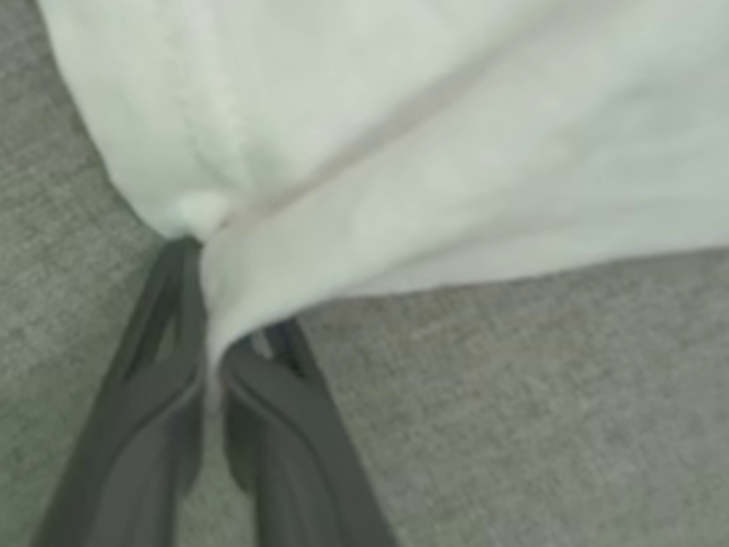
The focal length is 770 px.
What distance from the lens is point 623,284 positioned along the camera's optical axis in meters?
0.108

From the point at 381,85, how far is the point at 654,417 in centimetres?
6.2

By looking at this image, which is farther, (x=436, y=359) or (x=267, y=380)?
(x=436, y=359)

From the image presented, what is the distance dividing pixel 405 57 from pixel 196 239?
0.104 feet

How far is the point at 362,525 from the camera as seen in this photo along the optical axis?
6.9cm

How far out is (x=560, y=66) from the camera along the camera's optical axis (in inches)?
3.51

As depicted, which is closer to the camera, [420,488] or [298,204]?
[298,204]

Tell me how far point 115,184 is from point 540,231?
5.2 cm

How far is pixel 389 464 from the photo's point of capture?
10.7 cm

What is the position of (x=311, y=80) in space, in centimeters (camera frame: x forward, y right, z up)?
(8.6, -0.6, 2.2)

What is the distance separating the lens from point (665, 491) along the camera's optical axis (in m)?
0.123

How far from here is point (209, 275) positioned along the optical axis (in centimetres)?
8.8

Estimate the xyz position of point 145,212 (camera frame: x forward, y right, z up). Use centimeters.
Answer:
(8.5, -2.5, 0.7)

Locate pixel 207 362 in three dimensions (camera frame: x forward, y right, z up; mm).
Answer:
(85, -17, -10)

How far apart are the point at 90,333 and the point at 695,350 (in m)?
0.080

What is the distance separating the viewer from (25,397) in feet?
0.285

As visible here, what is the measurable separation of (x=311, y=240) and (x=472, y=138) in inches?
0.83

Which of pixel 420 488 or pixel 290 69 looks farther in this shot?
pixel 420 488

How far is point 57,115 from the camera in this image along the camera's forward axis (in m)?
0.078

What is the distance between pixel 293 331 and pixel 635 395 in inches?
2.02

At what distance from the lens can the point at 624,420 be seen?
0.380ft
